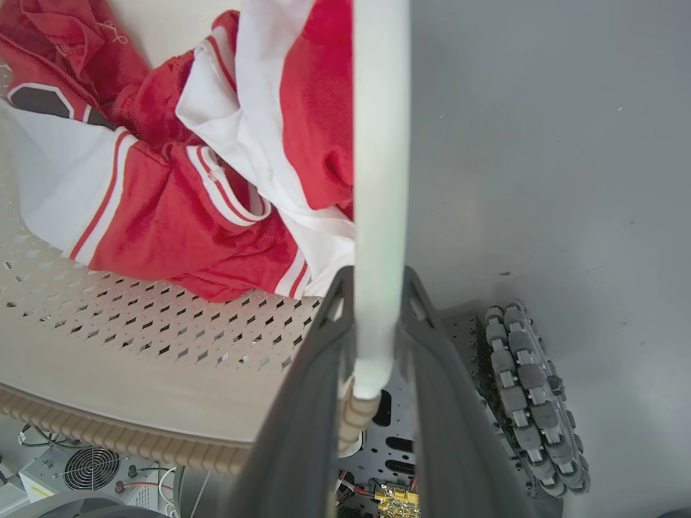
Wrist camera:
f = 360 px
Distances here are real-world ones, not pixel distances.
d(the point at column 235, row 119, the point at column 105, row 262) - 14.5 cm
camera range to the point at column 66, row 96 - 23.9 cm
which nearer the point at column 62, row 93 vs the point at column 235, row 119 - the point at column 235, row 119
camera-to-point at column 218, row 208 distance - 21.6 cm
